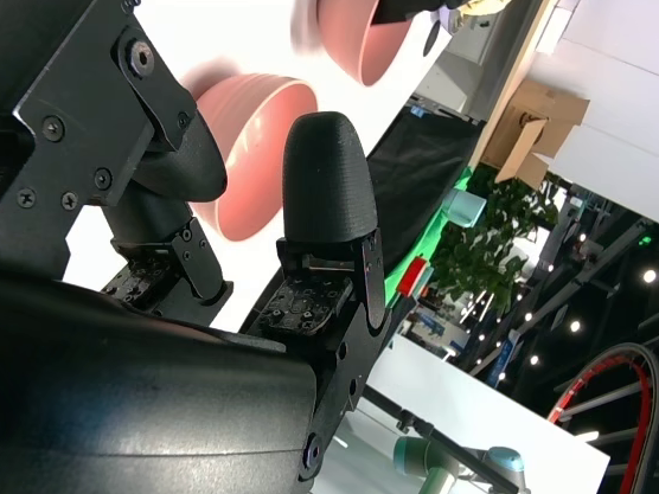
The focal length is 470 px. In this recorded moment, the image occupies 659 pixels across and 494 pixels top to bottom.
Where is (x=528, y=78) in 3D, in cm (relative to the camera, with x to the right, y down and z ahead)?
(91.3, -77.4, 214.6)

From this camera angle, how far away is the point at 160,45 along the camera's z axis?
0.835 feet

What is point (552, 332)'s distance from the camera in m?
5.005

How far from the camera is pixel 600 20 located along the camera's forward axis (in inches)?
70.82

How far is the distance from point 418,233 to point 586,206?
15.195 feet

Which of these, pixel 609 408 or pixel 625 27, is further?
pixel 609 408

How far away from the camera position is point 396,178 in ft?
3.565

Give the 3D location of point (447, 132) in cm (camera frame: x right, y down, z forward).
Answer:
(28.8, -28.1, 114.5)

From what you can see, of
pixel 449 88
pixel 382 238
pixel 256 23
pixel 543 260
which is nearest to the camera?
pixel 256 23

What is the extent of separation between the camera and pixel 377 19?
37.5 cm

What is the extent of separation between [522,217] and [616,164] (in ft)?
5.277

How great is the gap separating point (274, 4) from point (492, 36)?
186.7 centimetres

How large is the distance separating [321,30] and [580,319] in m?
5.339

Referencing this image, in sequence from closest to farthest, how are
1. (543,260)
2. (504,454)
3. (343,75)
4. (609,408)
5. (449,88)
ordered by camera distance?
(343,75) → (504,454) → (449,88) → (609,408) → (543,260)

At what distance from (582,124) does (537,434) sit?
1.437 m

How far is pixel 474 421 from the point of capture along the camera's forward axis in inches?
80.78

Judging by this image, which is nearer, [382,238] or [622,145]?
[382,238]

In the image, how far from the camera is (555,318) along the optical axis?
196.86 inches

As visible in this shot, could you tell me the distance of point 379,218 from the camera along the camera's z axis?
3.426 feet

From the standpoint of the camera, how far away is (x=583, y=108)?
205.4 cm

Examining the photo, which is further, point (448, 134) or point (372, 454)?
point (372, 454)

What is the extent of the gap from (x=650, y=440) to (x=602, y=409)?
3.258 ft

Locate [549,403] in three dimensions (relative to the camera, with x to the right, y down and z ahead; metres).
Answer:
(2.348, 1.672, 4.932)
